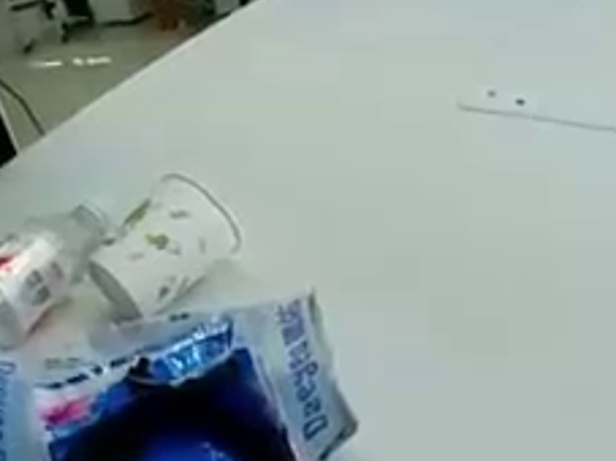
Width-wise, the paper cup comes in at 6 cm.
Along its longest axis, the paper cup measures 9 cm.
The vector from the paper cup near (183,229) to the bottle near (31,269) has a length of 10 cm.
